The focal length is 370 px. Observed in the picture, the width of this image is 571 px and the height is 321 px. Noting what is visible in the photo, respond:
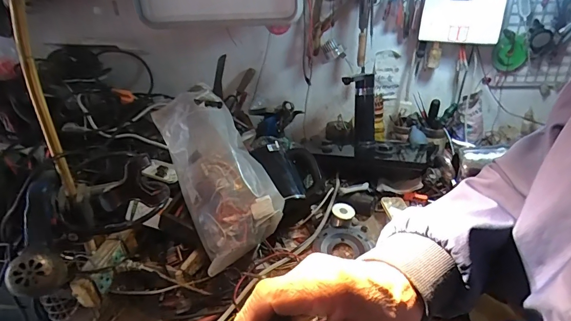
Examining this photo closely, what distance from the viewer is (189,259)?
0.74m

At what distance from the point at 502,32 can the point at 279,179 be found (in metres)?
0.75

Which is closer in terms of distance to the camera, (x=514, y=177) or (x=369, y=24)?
(x=514, y=177)

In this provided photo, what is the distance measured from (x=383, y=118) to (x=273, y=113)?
0.35 m

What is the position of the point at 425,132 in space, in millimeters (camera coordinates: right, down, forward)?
(411, -82, 1093)

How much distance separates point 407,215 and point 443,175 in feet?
2.02

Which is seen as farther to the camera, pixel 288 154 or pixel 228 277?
pixel 288 154

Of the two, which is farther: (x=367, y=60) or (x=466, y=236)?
(x=367, y=60)

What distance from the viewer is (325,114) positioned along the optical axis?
1226 mm

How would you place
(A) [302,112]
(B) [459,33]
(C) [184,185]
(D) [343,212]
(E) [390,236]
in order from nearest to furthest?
(E) [390,236] → (C) [184,185] → (D) [343,212] → (B) [459,33] → (A) [302,112]

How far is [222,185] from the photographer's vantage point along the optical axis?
668mm

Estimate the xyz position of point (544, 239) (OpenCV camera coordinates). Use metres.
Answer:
(0.196, 0.060, 0.281)

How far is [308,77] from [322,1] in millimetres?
209

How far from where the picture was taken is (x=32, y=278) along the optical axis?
0.45m

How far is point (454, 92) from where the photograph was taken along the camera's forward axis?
44.36 inches

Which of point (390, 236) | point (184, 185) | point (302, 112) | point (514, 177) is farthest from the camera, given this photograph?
point (302, 112)

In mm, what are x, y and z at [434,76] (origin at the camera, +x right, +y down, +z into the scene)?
(444, -251, 1106)

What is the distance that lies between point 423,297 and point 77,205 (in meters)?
0.52

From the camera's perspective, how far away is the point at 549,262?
27.9 centimetres

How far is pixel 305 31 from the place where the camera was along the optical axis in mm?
1045

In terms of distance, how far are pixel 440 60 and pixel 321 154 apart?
1.494 feet

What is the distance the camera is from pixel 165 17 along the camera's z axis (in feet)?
3.67

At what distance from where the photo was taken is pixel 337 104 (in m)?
1.23
